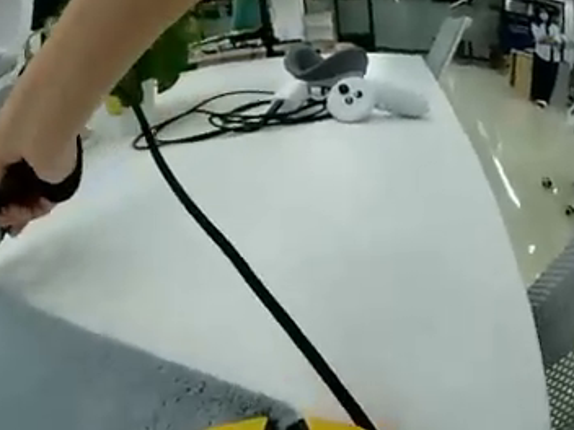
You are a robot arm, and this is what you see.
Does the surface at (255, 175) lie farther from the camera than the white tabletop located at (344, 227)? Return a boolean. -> True
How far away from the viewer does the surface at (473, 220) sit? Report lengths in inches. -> About 8.9 inches
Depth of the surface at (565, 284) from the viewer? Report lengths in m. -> About 0.143 meters
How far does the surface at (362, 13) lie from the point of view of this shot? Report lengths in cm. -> About 510.8 centimeters
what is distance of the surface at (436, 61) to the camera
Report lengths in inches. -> About 38.4 inches
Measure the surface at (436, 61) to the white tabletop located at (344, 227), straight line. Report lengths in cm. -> About 100.6 centimeters
